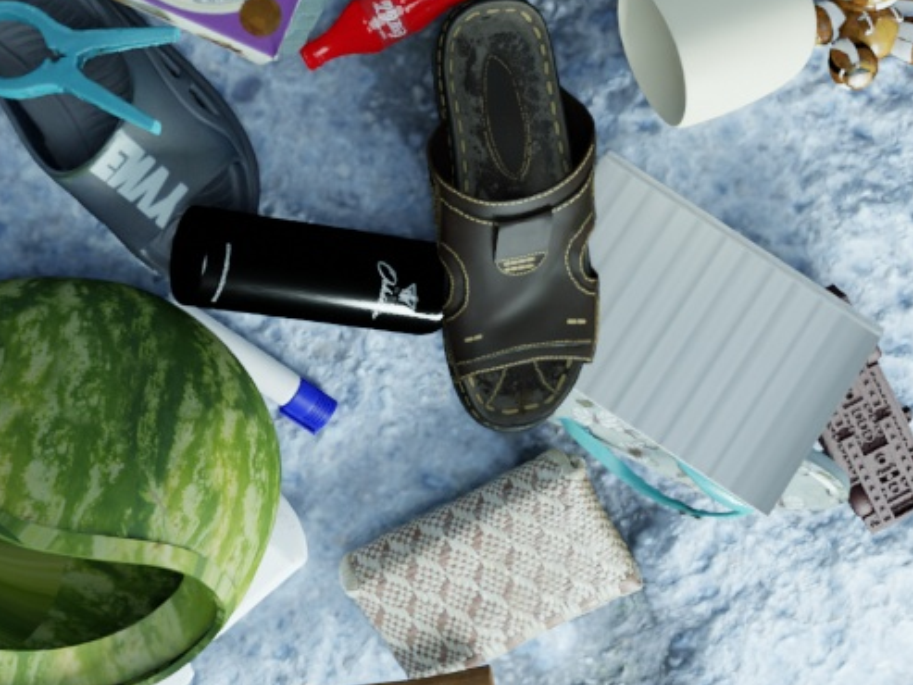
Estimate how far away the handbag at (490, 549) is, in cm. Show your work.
Edges: (372, 626), (605, 509)
Physical size parallel to the image plane ≈ 17.9 cm
Size in pixels = √((605 − 372)² + (626 − 509)²) = 261 px
Focal length ≈ 1700 px
Depth = focal length × physical size / size in pixels = 1700 × 17.9 / 261 = 116.6 cm
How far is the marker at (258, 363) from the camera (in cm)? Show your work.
Edges: (177, 306), (336, 410)
Physical size parallel to the image plane ≈ 12.5 cm
Size in pixels = √((336 − 177)² + (410 − 306)²) = 190 px
Depth = focal length × physical size / size in pixels = 1700 × 12.5 / 190 = 111.8 cm
